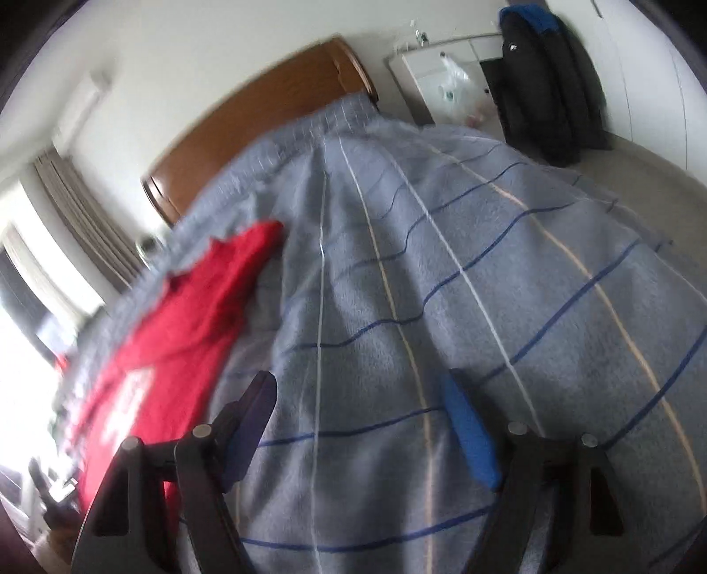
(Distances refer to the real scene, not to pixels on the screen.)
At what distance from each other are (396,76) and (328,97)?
429 mm

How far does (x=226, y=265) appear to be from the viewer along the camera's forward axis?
1.039 ft

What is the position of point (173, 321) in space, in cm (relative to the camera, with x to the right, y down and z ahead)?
(-24.0, 2.5, 29.9)

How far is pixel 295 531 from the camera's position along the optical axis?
3.33 inches

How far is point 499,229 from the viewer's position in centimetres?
12.8

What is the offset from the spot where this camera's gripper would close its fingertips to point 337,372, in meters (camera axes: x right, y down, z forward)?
(-0.011, -0.001, 0.006)

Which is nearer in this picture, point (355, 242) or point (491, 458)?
point (491, 458)

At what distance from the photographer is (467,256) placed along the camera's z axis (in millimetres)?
134

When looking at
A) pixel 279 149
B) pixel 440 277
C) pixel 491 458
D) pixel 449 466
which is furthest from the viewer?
pixel 279 149

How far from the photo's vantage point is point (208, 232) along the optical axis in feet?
2.141

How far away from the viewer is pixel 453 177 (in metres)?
0.185

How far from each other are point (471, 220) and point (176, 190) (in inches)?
81.80

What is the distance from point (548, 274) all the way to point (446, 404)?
0.071 metres

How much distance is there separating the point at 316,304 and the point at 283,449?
96 mm

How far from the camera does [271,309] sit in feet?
0.715

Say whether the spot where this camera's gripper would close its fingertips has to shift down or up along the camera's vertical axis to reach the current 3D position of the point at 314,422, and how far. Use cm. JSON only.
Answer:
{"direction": "down", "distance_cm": 2.2}

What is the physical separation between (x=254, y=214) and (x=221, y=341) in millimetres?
295

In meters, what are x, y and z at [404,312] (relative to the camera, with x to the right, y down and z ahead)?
(0.025, 0.006, 0.143)

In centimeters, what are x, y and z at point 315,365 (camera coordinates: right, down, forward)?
(-2.2, 3.5, 14.4)

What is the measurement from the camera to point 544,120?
2.941 ft

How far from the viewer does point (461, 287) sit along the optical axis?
127 mm

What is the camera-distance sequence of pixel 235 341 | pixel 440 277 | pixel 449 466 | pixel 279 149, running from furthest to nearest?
1. pixel 279 149
2. pixel 235 341
3. pixel 440 277
4. pixel 449 466

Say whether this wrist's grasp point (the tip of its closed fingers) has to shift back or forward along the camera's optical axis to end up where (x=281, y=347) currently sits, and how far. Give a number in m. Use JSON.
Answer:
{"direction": "forward", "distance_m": 0.038}

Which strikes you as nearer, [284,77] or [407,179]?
[407,179]

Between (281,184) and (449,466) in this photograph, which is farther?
(281,184)

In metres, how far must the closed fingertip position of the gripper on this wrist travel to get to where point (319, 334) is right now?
0.043

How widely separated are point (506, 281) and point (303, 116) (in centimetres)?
165.2
